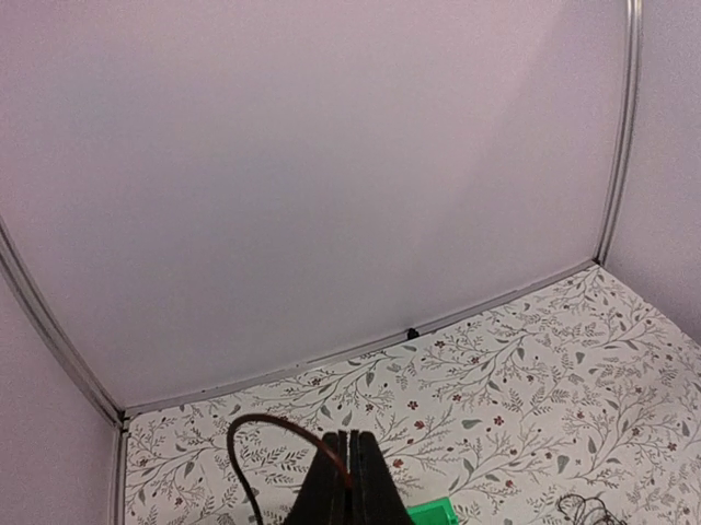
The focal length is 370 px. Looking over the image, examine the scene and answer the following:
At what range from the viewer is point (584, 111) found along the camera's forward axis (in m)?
0.604

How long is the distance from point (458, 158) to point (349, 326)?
35.2 cm

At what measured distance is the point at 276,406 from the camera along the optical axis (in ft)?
1.947

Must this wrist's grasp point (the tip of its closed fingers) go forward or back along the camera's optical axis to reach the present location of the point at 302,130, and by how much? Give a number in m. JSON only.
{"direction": "forward", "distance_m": 0.386}

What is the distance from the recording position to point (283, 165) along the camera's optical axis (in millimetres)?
496

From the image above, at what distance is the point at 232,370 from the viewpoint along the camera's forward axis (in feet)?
2.108

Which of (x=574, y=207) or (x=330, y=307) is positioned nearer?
(x=330, y=307)

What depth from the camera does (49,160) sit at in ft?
1.242

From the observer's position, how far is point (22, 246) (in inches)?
16.19

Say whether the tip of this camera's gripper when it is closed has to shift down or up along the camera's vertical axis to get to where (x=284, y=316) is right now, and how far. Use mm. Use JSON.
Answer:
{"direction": "down", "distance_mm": 48}

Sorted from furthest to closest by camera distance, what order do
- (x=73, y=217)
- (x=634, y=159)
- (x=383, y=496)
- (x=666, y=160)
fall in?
(x=634, y=159)
(x=666, y=160)
(x=73, y=217)
(x=383, y=496)

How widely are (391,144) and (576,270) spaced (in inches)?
23.30

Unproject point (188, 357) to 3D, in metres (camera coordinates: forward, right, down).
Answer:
(0.599, -0.277, 0.175)

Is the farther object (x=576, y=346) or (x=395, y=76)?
(x=576, y=346)

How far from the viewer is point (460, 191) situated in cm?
60.6

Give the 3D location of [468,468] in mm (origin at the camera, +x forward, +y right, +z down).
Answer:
(457, 173, 303)

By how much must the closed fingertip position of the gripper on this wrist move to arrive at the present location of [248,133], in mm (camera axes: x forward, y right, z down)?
(366, -130, -213)

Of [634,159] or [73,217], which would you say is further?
[634,159]

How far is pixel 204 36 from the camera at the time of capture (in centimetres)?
37.9

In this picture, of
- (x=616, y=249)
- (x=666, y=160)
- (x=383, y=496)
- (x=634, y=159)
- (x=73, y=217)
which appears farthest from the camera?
(x=616, y=249)

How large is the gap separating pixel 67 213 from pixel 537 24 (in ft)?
2.582

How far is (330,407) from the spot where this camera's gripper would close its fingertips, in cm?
52.9

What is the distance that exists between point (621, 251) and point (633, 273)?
2.64 inches

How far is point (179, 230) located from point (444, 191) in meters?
0.417

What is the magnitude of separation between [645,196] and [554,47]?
41.8cm

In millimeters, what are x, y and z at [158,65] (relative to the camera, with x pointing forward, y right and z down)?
(378, -232, -237)

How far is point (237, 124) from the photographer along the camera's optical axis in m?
0.448
